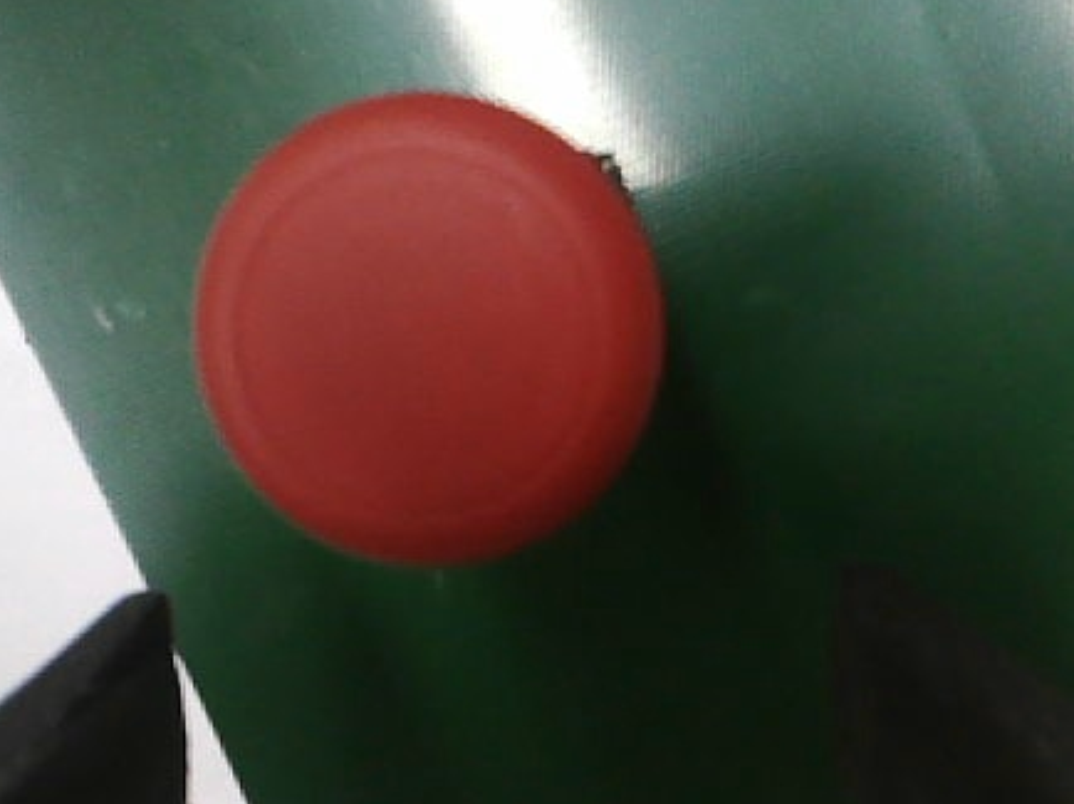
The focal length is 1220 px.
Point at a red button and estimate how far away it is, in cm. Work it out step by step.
Location: (429, 315)
Edge pixels: (429, 95), (429, 562)
Apparent span = 562 − 95 = 467 px
Physical span ≈ 3.8 cm
Distance = focal length × physical span ÷ apparent span = 1220 × 3.8 ÷ 467 = 9.9 cm
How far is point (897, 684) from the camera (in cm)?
9.7
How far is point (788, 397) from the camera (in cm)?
16.7
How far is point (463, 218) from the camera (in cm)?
9.6
